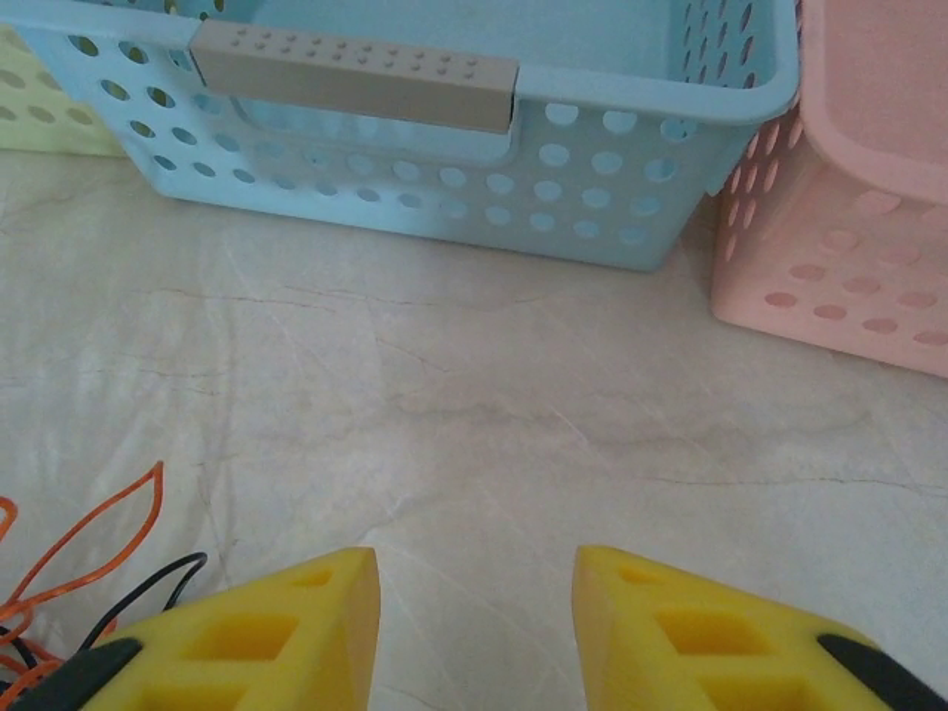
| range to the blue basket at 445,178 from gripper tips | 12 cm. |
